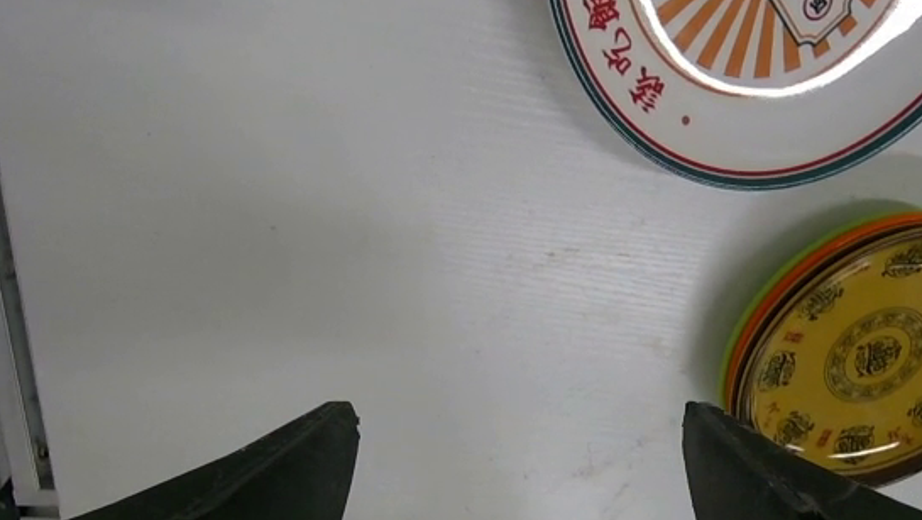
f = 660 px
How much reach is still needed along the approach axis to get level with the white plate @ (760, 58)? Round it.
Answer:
I'd say 15 centimetres.
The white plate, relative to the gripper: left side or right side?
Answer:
Right, that's it.
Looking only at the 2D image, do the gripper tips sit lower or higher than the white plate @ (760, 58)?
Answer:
The gripper tips are lower in the 2D image.
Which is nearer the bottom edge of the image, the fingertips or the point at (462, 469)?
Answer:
The point at (462, 469) is closer to the bottom edge than the fingertips.
